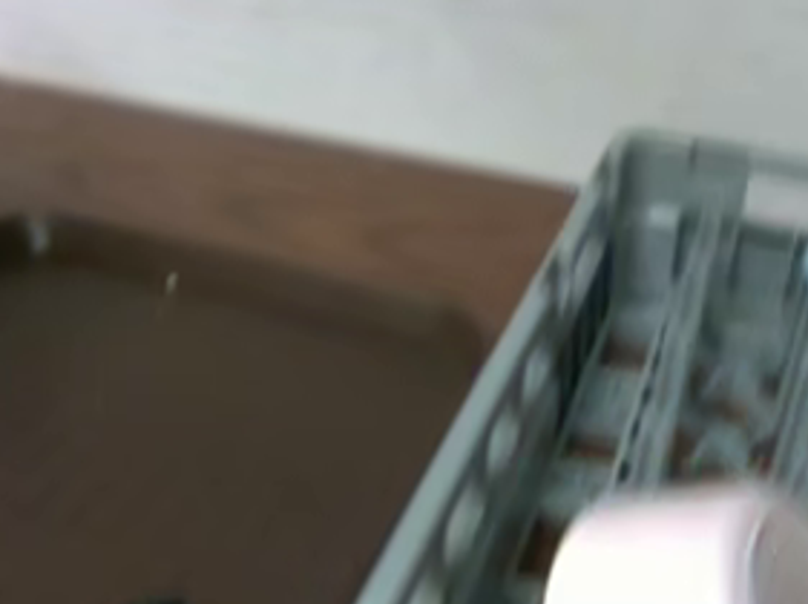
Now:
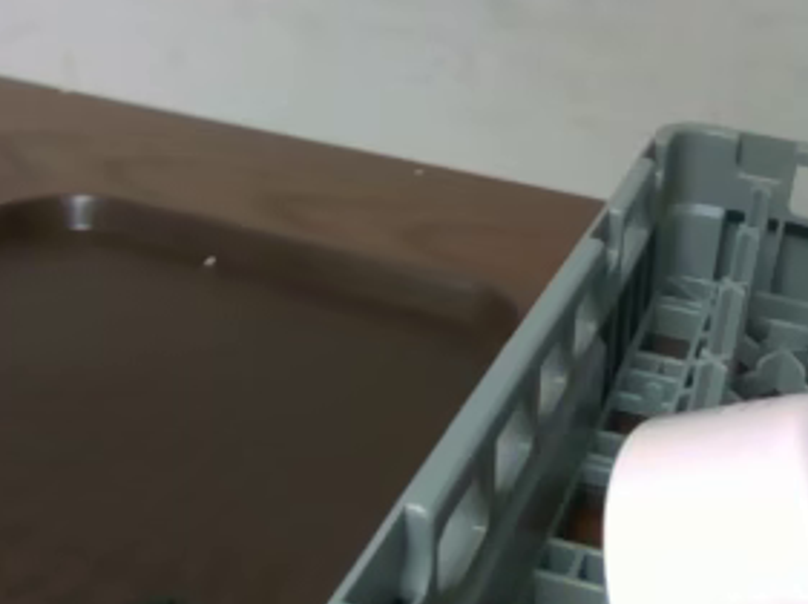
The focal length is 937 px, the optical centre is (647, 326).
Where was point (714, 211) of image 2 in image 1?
[669, 217]
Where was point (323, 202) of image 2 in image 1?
[283, 204]
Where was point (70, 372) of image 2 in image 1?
[39, 413]
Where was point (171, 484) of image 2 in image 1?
[144, 532]
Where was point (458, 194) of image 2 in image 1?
[419, 188]
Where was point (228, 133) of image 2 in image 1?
[184, 127]
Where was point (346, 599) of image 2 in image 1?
out of view
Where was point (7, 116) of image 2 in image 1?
out of view
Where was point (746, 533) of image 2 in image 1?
out of view
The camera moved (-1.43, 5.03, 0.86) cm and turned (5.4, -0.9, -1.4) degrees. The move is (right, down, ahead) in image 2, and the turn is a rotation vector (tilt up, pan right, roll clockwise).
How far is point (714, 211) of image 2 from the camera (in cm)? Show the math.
In image 1: (669, 217)
Lens distortion: small
Corrected for the turn = (669, 217) rotated by (-5.4, 0.9, 1.4) degrees = (685, 306)
Shift in y = 306 − 211 = 95 px
Pixels from centre = 306 − 326 = -20 px
Depth = (focal length × move down − pixels from centre × move ahead) / shift = (937 × 5.03 − (-20) × 0.86) / 95 = (4713.11 − (-17.2)) / 95 = 4730.31 / 95 = 49.8 cm
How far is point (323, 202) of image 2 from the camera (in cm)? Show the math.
In image 1: (283, 204)
Lens distortion: small
Corrected for the turn = (283, 204) rotated by (-5.4, 0.9, 1.4) degrees = (305, 285)
Shift in y = 285 − 202 = 83 px
Pixels from centre = 285 − 326 = -41 px
Depth = (focal length × move down − pixels from centre × move ahead) / shift = (937 × 5.03 − (-41) × 0.86) / 83 = (4713.11 − (-35.26)) / 83 = 4748.37 / 83 = 57.2 cm
